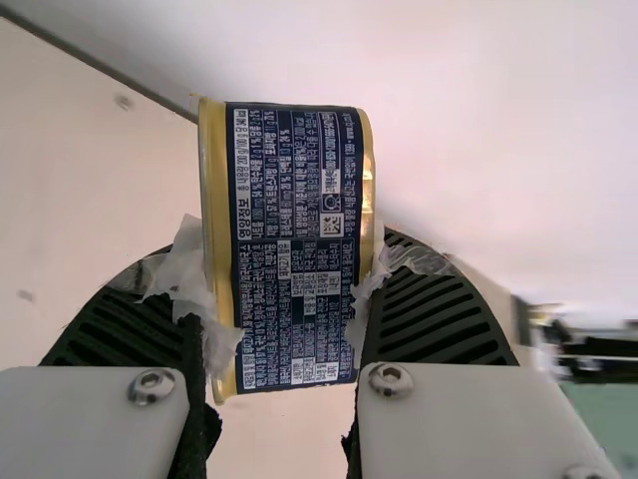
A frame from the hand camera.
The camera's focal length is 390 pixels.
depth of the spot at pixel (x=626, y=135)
19.6 inches.
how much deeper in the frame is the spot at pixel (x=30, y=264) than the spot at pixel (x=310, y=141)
8.0 inches.
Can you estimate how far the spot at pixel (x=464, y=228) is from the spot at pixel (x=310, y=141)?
29.1 inches.
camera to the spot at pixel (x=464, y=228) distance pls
30.8 inches.
